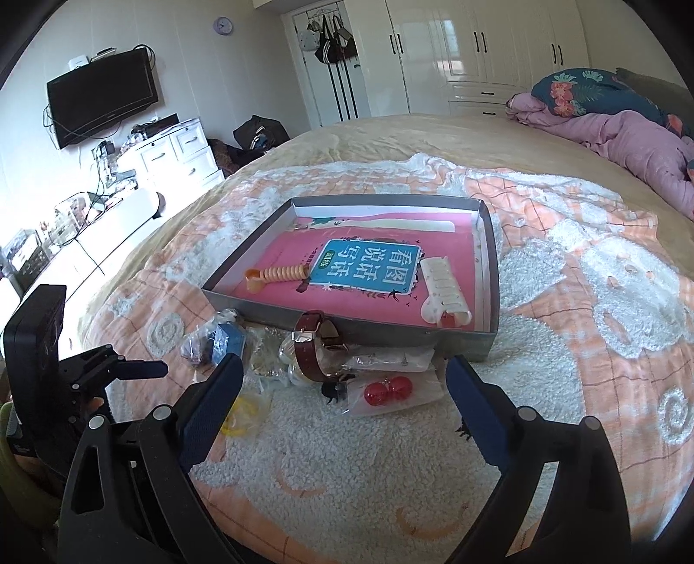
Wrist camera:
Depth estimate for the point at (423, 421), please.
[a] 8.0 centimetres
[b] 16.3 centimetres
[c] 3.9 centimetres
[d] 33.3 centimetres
b
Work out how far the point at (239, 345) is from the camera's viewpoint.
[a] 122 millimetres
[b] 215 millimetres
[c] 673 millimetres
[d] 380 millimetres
b
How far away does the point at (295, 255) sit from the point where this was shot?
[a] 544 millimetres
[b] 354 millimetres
b
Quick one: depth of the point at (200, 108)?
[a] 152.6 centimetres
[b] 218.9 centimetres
a
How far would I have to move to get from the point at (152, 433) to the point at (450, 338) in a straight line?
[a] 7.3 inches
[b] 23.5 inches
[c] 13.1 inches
a
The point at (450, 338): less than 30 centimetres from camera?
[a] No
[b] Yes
b
